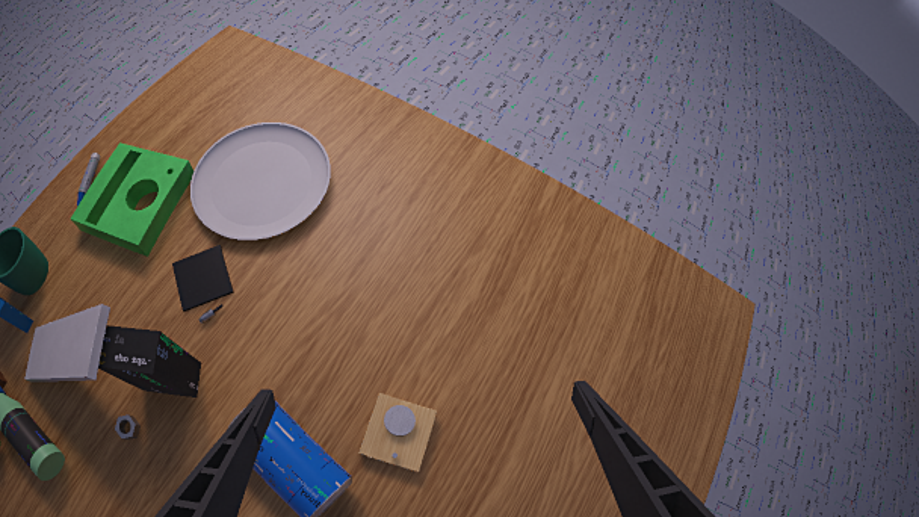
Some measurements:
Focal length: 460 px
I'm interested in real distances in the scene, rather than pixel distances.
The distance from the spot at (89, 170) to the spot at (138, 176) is 11 cm.
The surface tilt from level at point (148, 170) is 0°.
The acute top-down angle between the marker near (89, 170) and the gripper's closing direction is 88°.
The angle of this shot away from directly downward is 29°.
